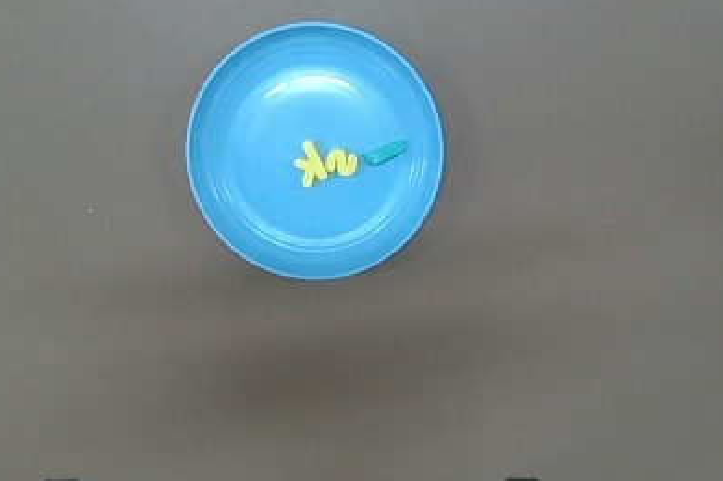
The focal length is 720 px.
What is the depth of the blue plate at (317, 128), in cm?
55.3
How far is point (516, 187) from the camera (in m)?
0.581
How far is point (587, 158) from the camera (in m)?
0.577
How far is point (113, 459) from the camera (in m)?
0.621
